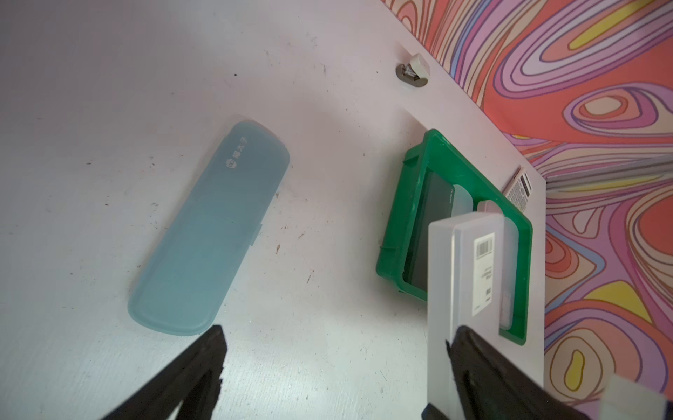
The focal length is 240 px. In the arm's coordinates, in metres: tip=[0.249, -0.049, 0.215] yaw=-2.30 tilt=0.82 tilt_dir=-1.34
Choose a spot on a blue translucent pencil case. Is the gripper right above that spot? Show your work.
Blue translucent pencil case: at (190, 270)
Spot straight below the gripper: (242, 282)
Gap right in the picture ≈ -0.052 m
Gap up in the picture ≈ 0.016 m
Picture right, in the arm's axes = (cos(yaw), sin(yaw)) = (cos(-2.30), sin(-2.30)) = (-0.666, -0.746)
Picture up, in the arm's axes = (-sin(yaw), cos(yaw)) = (0.746, -0.666)
Move = gap right × picture right + gap up × picture up = -0.052 × (-0.666, -0.746) + 0.016 × (0.746, -0.666) = (0.047, 0.028) m
Goal = tip + move = (0.249, -0.049) + (0.047, 0.028) = (0.296, -0.021) m
Length of the move = √(0.047² + 0.028²) = 0.055 m
Lined up (within 0.02 m)? 0.055 ≥ 0.02, so no
